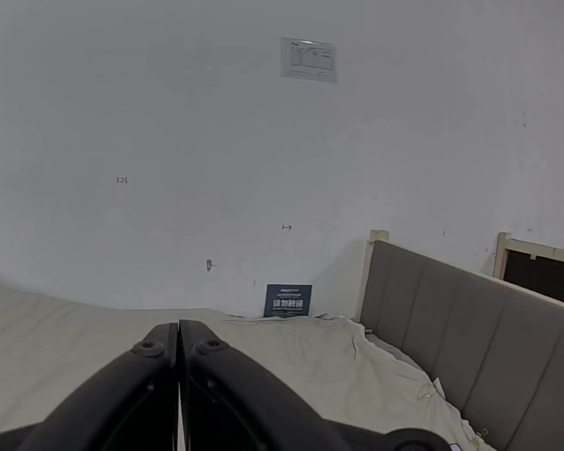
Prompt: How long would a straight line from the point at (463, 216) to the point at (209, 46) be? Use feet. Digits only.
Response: 4.3

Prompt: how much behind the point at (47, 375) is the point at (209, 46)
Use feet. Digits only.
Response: 1.6

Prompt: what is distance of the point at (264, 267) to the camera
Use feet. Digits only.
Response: 3.9

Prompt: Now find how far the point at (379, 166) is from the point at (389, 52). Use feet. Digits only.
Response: 1.6

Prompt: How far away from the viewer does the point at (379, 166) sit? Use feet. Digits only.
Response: 4.1

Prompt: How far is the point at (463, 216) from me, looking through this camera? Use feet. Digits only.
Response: 4.6

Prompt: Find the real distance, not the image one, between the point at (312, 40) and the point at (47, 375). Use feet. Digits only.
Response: 4.5

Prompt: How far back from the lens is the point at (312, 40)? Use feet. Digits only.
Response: 3.7

